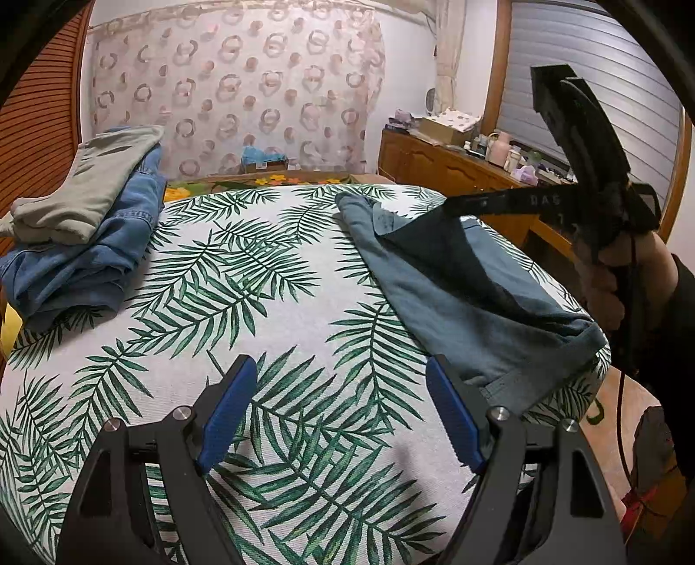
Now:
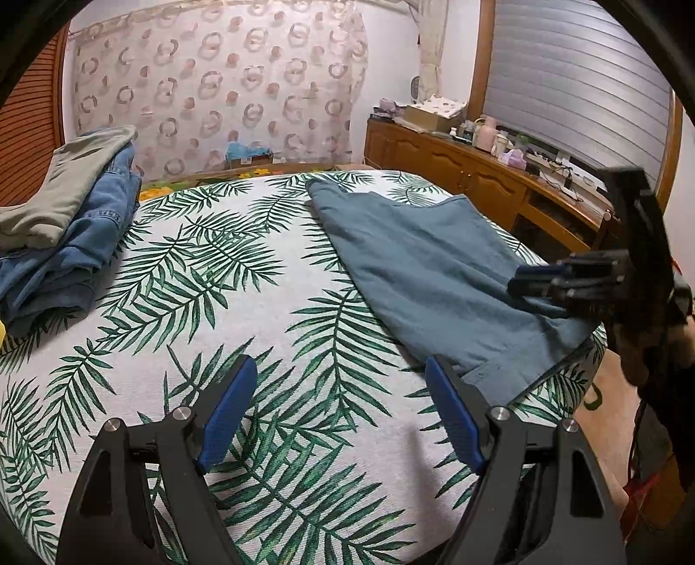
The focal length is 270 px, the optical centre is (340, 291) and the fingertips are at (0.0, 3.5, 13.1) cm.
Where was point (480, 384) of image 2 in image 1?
[500, 392]
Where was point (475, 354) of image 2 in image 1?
[496, 366]
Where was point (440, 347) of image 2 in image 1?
[465, 359]
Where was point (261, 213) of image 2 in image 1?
[291, 223]
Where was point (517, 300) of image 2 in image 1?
[532, 317]
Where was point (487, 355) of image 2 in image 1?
[506, 367]
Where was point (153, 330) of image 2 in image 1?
[190, 335]
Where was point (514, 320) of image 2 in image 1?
[530, 336]
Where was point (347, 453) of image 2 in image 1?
[386, 453]
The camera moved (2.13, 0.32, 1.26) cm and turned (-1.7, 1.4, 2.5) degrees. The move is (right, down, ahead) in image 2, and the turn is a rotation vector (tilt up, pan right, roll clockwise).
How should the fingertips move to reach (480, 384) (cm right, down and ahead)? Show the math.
Same point in image 1: (500, 392)
Lens distortion: too large to triangulate
Depth by eye ~ 13.3 cm
Right of the camera ~ 8.0 cm
Down from the camera ~ 5.3 cm
From the fingertips = (right, down, depth) - fingertips = (8.0, 5.3, 13.3) - (0.0, 3.5, 13.1) = (8.0, 1.8, 0.2) cm
Is that point where the fingertips would close? no
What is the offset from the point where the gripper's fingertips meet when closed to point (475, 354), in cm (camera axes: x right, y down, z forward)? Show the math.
Same point in image 1: (496, 366)
Lens distortion: too large to triangulate
Depth by eye ~ 15.3 cm
Right of the camera ~ 8.6 cm
Down from the camera ~ 4.0 cm
From the fingertips = (right, down, depth) - fingertips = (8.6, 4.0, 15.3) - (0.0, 3.5, 13.1) = (8.6, 0.5, 2.2) cm
Is that point where the fingertips would close? no
